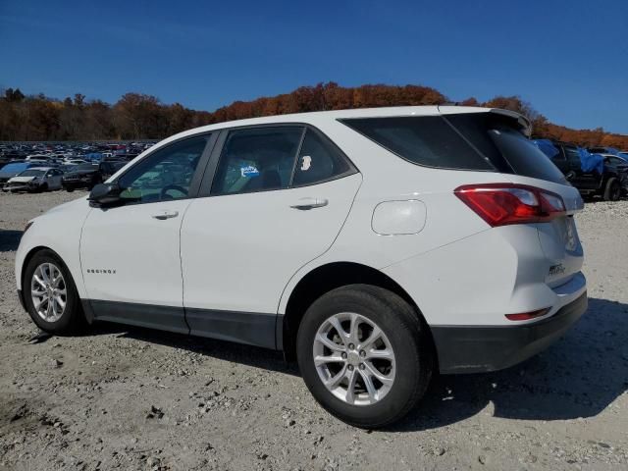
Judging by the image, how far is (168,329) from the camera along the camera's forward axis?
3848mm

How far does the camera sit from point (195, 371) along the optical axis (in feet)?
12.8

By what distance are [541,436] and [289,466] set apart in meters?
1.40

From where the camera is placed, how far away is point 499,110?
3.11 metres

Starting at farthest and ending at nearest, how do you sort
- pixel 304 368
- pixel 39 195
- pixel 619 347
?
pixel 39 195 → pixel 619 347 → pixel 304 368

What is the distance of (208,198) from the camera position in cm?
360

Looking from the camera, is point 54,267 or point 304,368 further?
point 54,267

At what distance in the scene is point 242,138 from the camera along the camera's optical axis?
3.71 meters

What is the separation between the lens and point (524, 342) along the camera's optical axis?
8.68 feet

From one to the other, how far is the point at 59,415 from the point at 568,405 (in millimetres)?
3120

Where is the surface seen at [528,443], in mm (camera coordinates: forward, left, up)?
(2867, -1155, -1118)

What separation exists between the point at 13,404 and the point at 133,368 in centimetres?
83

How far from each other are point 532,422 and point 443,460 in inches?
28.6

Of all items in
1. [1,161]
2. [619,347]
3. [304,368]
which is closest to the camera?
[304,368]

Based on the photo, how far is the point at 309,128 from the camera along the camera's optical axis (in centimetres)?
335

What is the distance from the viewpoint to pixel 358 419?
2969 mm

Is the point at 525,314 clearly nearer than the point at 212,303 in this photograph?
Yes

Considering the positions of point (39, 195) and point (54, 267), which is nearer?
point (54, 267)

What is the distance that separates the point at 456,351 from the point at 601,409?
124cm

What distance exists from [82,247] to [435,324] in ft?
9.49

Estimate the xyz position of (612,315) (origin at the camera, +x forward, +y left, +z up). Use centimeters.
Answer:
(504, -283, -76)

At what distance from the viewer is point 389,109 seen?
3.20 m

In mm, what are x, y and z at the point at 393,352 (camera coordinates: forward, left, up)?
(2812, -423, -620)
